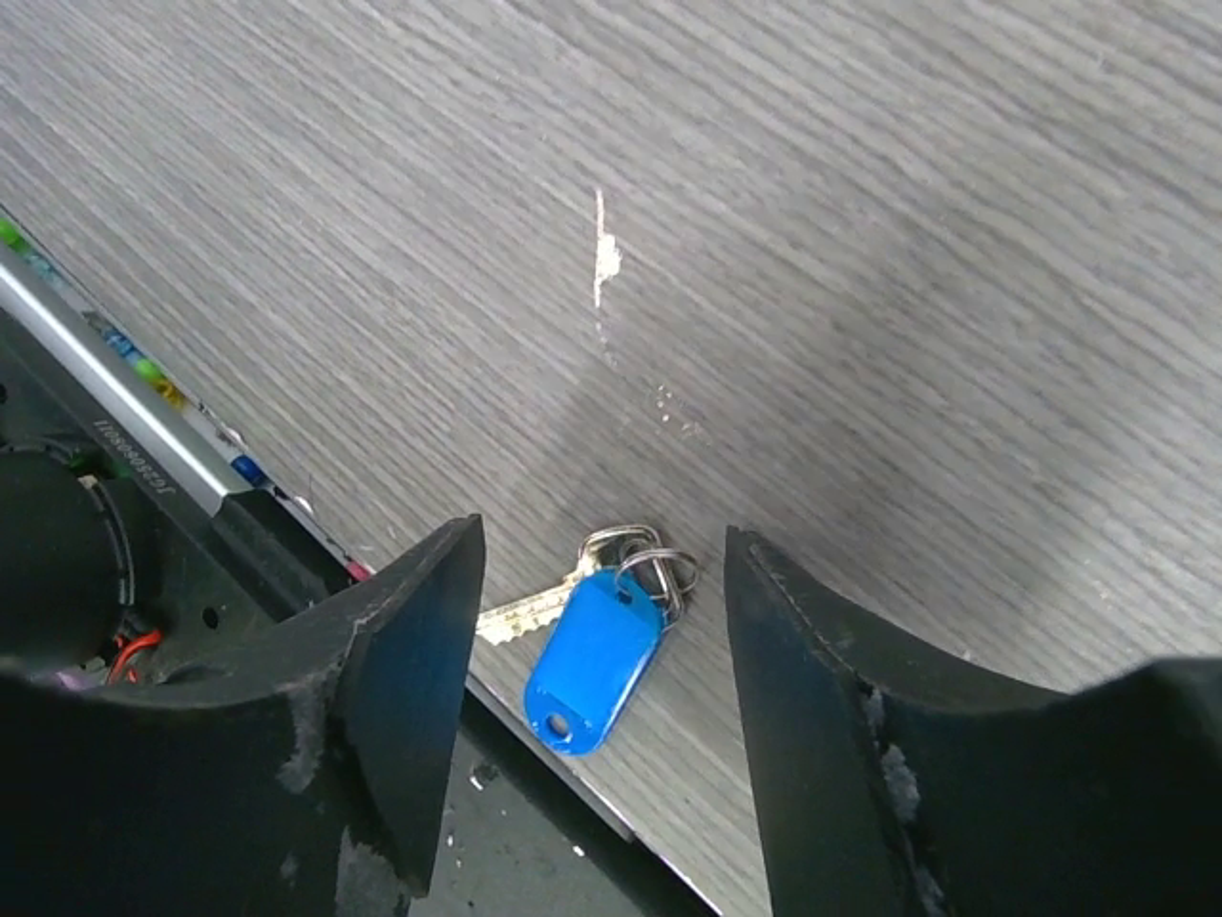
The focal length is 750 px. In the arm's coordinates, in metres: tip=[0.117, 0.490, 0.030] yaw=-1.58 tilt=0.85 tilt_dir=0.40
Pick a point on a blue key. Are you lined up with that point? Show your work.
Blue key: at (604, 640)
Going straight down, the gripper lands at: (624, 536)
Gap right in the image ≈ -0.001 m
Gap up in the image ≈ -0.021 m
Image right, in the arm's axes = (cos(yaw), sin(yaw)) = (cos(-1.58), sin(-1.58)) = (-0.009, -1.000)
Image up, in the arm's axes = (-sin(yaw), cos(yaw)) = (1.000, -0.009)
Move = gap right × image right + gap up × image up = -0.001 × (-0.009, -1.000) + (-0.021) × (1.000, -0.009) = (-0.021, 0.001) m
New position = tip + move = (0.117, 0.490) + (-0.021, 0.001) = (0.096, 0.491) m
Distance to move = √((-0.021)² + 0.001²) = 0.021 m
Lined up (within 0.02 m)? 0.021 ≥ 0.02, so no
